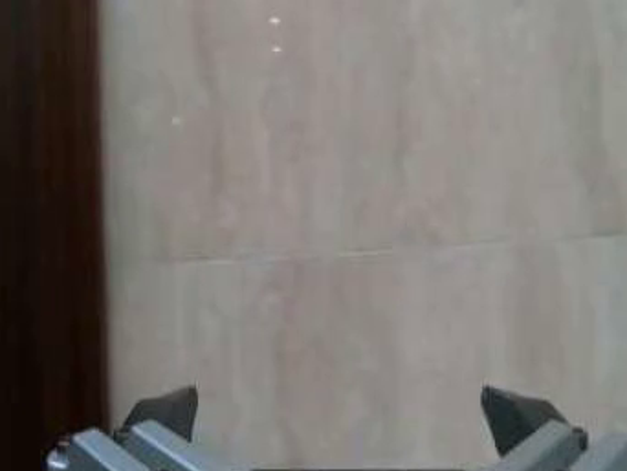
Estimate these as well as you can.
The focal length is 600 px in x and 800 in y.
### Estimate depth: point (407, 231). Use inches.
It's roughly 20.0in from the lens.

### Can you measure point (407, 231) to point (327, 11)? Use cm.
About 15.7cm, straight-line.

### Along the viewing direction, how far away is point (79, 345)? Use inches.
Around 19.3in.

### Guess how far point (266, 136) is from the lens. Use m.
Point (266, 136) sits about 0.508m away.

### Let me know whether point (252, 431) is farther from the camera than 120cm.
no

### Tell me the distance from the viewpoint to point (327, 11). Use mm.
Looks like 507mm.

